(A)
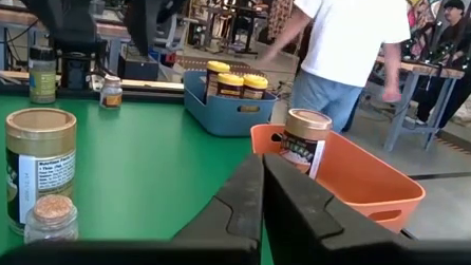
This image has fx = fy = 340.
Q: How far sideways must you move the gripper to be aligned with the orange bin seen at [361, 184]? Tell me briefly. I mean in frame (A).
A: Something like 0.178 metres to the right.
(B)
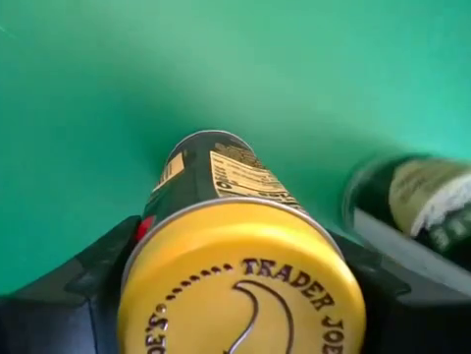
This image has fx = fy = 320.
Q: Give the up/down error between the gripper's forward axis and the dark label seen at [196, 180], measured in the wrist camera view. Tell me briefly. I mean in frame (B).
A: Estimate: 0.026 metres up.
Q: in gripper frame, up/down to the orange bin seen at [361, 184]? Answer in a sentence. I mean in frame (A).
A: That's 0.195 metres down, gripper frame.
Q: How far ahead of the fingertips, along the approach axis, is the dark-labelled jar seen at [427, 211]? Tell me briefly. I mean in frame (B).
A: 0.026 metres.
